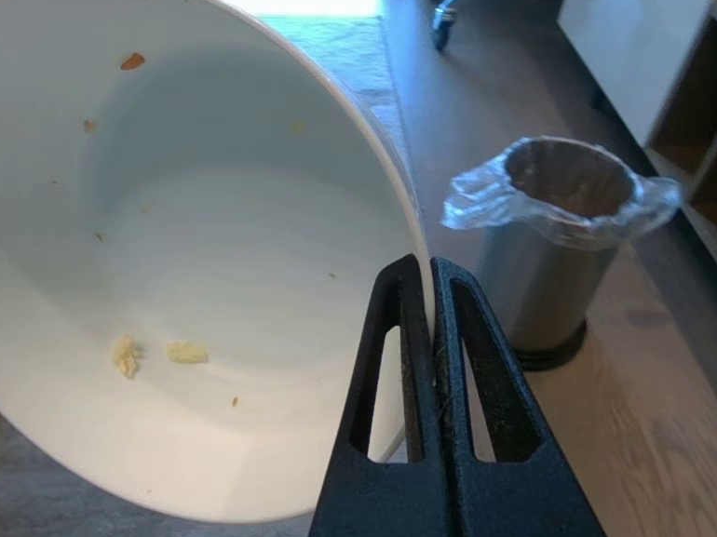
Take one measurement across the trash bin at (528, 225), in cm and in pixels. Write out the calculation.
Actual size ~ 24.7 cm
Edge pixels: (458, 176), (601, 276)
Apparent size = sqrt((601 - 458)**2 + (276 - 176)**2) = 174 px
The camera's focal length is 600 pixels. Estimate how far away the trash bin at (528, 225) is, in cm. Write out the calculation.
Distance from the camera = focal length * actual size / apparent size = 600 * 24.7 / 174 = 85.2 cm
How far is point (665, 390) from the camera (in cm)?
98.1
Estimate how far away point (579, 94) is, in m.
1.605
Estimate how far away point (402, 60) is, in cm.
167.3
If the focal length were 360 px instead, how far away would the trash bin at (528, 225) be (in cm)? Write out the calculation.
Distance from the camera = focal length * actual size / apparent size = 360 * 24.7 / 174 = 51.1 cm
